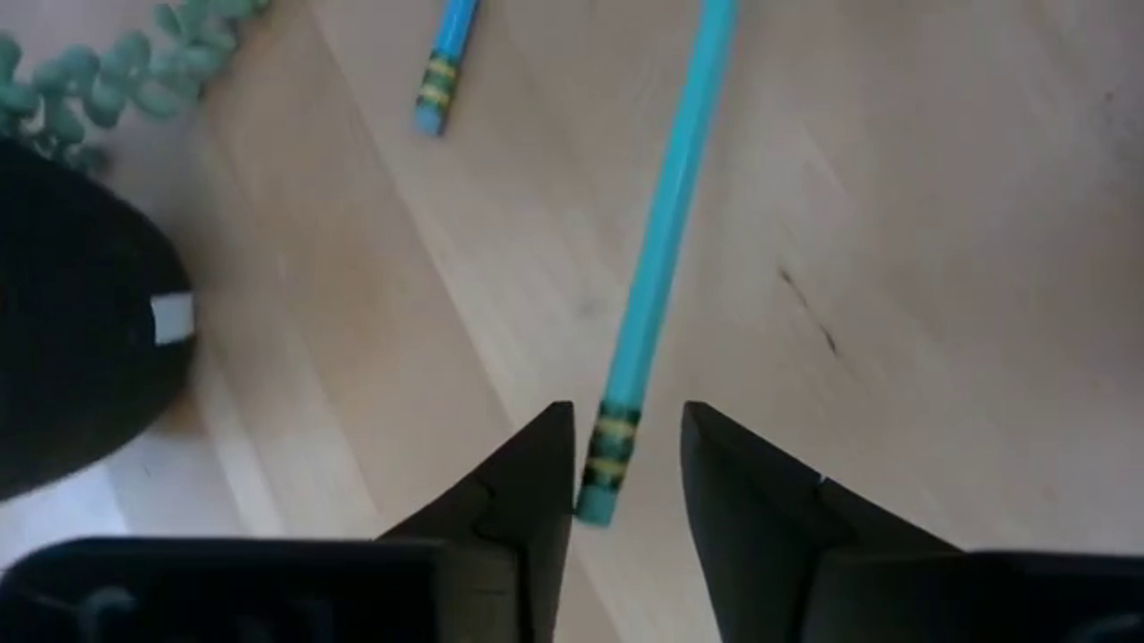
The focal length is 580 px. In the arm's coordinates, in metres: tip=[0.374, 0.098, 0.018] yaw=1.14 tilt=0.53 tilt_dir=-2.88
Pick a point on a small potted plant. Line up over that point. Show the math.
Small potted plant: at (108, 81)
Going straight down, the gripper lands at: (660, 415)
Error right in the picture ≈ -0.149 m
Error up in the picture ≈ 0.091 m
Picture right, in the arm's axes = (cos(yaw), sin(yaw)) = (cos(1.14), sin(1.14)) = (0.418, 0.909)
Picture up, in the arm's axes = (-sin(yaw), cos(yaw)) = (-0.909, 0.418)
Move = error right * picture right + error up * picture up = -0.149 * (0.418, 0.909) + 0.091 * (-0.909, 0.418) = (-0.145, -0.097) m
New position = tip + move = (0.374, 0.098) + (-0.145, -0.097) = (0.229, 0.001) m
Distance to move = sqrt((-0.145)^2 + (-0.097)^2) = 0.174 m
Lined up to begin with (within 0.02 m)? 0.174 >= 0.02, so no
